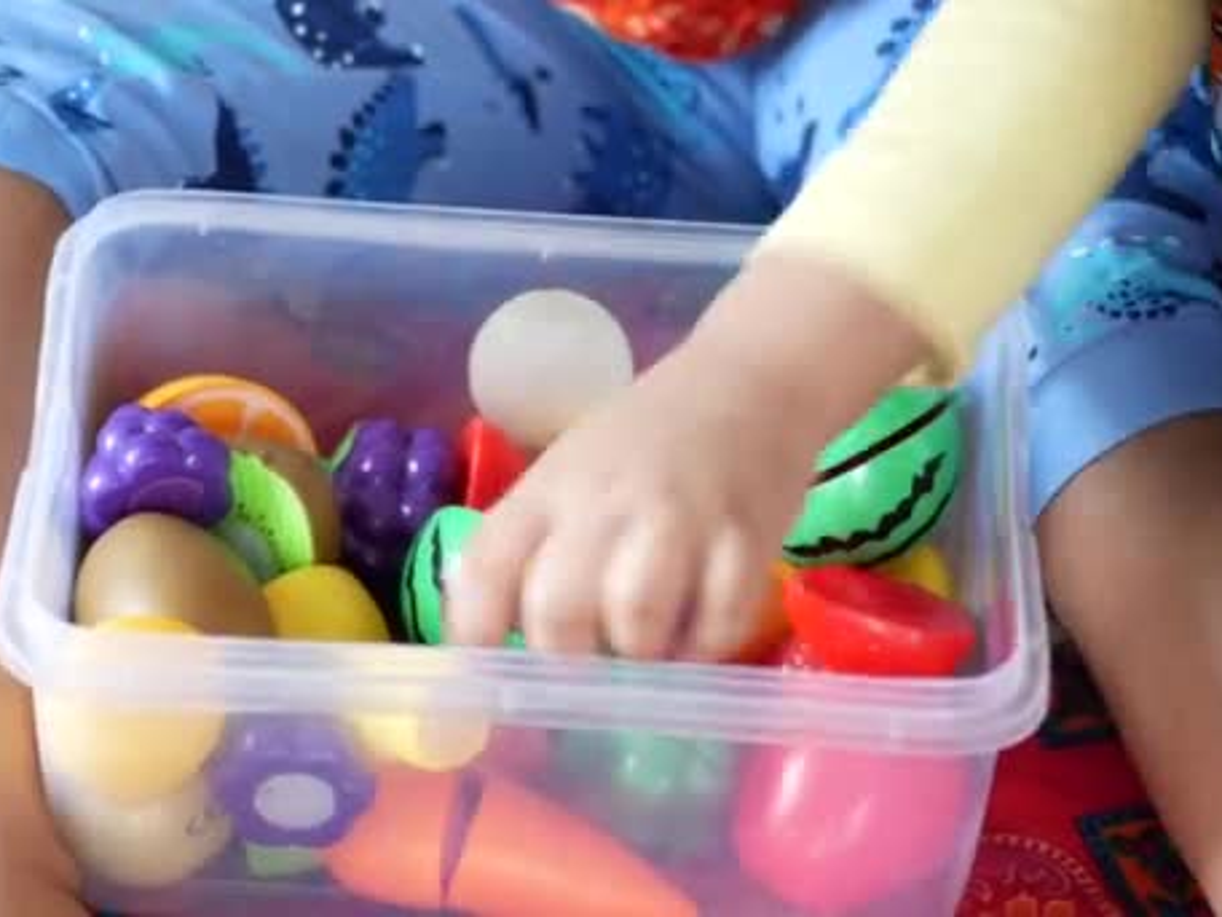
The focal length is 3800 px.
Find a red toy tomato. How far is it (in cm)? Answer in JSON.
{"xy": [874, 626], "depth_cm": 105.0}
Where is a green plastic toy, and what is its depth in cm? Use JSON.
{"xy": [883, 481], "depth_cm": 110.4}
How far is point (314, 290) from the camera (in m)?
1.199
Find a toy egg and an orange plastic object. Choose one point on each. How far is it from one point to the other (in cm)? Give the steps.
Toy egg: pixel (167, 577), depth ≈ 107.1 cm
Orange plastic object: pixel (234, 411), depth ≈ 116.6 cm
Difference across the image ≈ 4.9 cm
Depth difference = 116.6 − 107.1 = 9.5 cm
Straight-line distance = √(difference across the image² + depth difference²) = √(4.9² + 9.5²) = 10.7 cm
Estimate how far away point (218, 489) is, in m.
1.116
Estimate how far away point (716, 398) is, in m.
1.010
